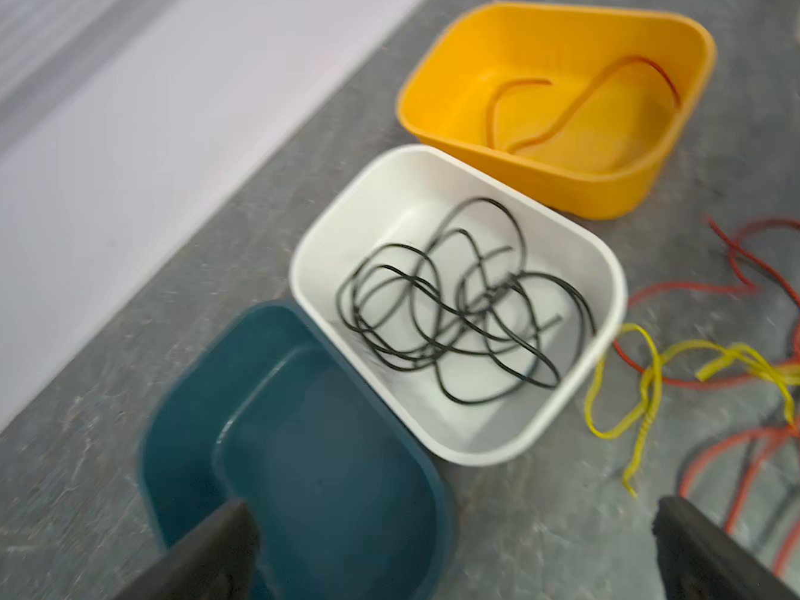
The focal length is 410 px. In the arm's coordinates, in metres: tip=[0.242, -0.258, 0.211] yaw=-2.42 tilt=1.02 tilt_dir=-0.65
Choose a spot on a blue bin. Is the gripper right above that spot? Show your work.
Blue bin: pixel (273, 428)
Spot straight below the gripper: (542, 539)
Error right in the picture ≈ -0.218 m
Error up in the picture ≈ 0.081 m
Picture right, in the arm's axes = (cos(yaw), sin(yaw)) = (cos(-2.42), sin(-2.42)) = (-0.751, -0.661)
Picture up, in the arm's axes = (-sin(yaw), cos(yaw)) = (0.661, -0.751)
Move = error right × picture right + error up × picture up = -0.218 × (-0.751, -0.661) + 0.081 × (0.661, -0.751) = (0.217, 0.083) m
Goal = tip + move = (0.242, -0.258) + (0.217, 0.083) = (0.459, -0.175) m
Length of the move = √(0.217² + 0.083²) = 0.232 m
Lined up (within 0.02 m)? 0.232 ≥ 0.02, so no
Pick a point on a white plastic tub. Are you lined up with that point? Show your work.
White plastic tub: pixel (413, 183)
Spot straight below the gripper: (542, 539)
Error right in the picture ≈ -0.078 m
Error up in the picture ≈ 0.270 m
Picture right, in the arm's axes = (cos(yaw), sin(yaw)) = (cos(-2.42), sin(-2.42)) = (-0.751, -0.661)
Picture up, in the arm's axes = (-sin(yaw), cos(yaw)) = (0.661, -0.751)
Move = error right × picture right + error up × picture up = -0.078 × (-0.751, -0.661) + 0.270 × (0.661, -0.751) = (0.237, -0.151) m
Goal = tip + move = (0.242, -0.258) + (0.237, -0.151) = (0.479, -0.409) m
Length of the move = √(0.237² + (-0.151)²) = 0.281 m
Lined up (within 0.02 m)? 0.281 ≥ 0.02, so no
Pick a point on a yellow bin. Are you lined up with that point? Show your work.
Yellow bin: pixel (557, 93)
Spot straight below the gripper: (542, 539)
Error right in the picture ≈ 0.065 m
Error up in the picture ≈ 0.365 m
Picture right, in the arm's axes = (cos(yaw), sin(yaw)) = (cos(-2.42), sin(-2.42)) = (-0.751, -0.661)
Picture up, in the arm's axes = (-sin(yaw), cos(yaw)) = (0.661, -0.751)
Move = error right × picture right + error up × picture up = 0.065 × (-0.751, -0.661) + 0.365 × (0.661, -0.751) = (0.192, -0.317) m
Goal = tip + move = (0.242, -0.258) + (0.192, -0.317) = (0.434, -0.575) m
Length of the move = √(0.192² + (-0.317)²) = 0.371 m
Lined up (within 0.02 m)? 0.371 ≥ 0.02, so no
